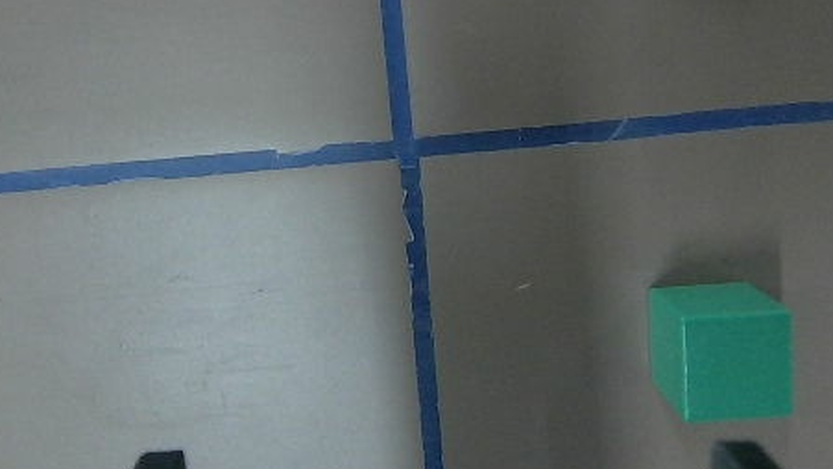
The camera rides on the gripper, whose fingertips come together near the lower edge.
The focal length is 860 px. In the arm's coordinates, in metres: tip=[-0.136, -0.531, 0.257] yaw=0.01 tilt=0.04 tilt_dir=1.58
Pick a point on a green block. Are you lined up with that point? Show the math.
Green block: at (723, 348)
Spot straight below the gripper: (406, 239)
Offset right in the image ≈ 0.136 m
Offset up in the image ≈ -0.042 m
Image right, in the arm's axes = (cos(yaw), sin(yaw)) = (cos(0.01), sin(0.01)) = (1.000, 0.010)
Image up, in the arm's axes = (-sin(yaw), cos(yaw)) = (-0.010, 1.000)
Move = offset right · image right + offset up · image up = 0.136 · (1.000, 0.010) + (-0.042) · (-0.010, 1.000) = (0.136, -0.041) m
Target = tip + move = (-0.136, -0.531) + (0.136, -0.041) = (0.000, -0.572) m
Distance to move = √(0.136² + (-0.041)²) = 0.142 m
Lined up (within 0.02 m)? 0.142 ≥ 0.02, so no
